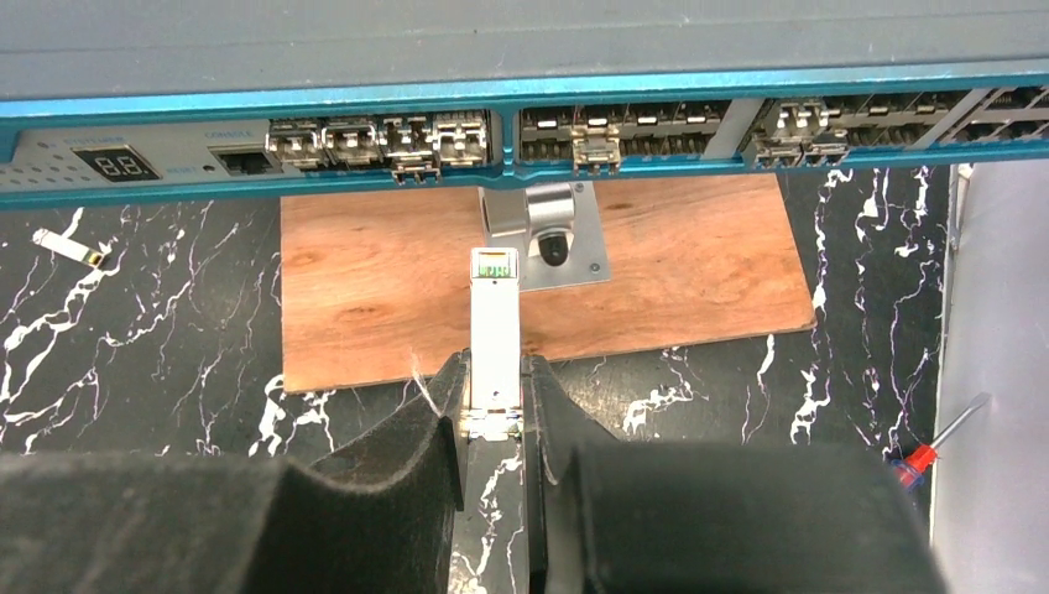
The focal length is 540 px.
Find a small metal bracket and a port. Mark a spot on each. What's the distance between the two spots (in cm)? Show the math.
Small metal bracket: at (533, 213), depth ~ 39.1 cm
Port: at (245, 160), depth ~ 15.3 cm
Gap across the image ~ 9.0 cm
Depth gap = 39.1 - 15.3 = 23.8 cm
Distance = sqrt(gap across the image**2 + depth gap**2) = sqrt(9.0**2 + 23.8**2) = 25.4 cm
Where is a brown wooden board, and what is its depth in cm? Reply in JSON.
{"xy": [704, 285], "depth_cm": 45.3}
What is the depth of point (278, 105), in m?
0.130
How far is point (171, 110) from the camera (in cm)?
12.8
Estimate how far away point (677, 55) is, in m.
0.140
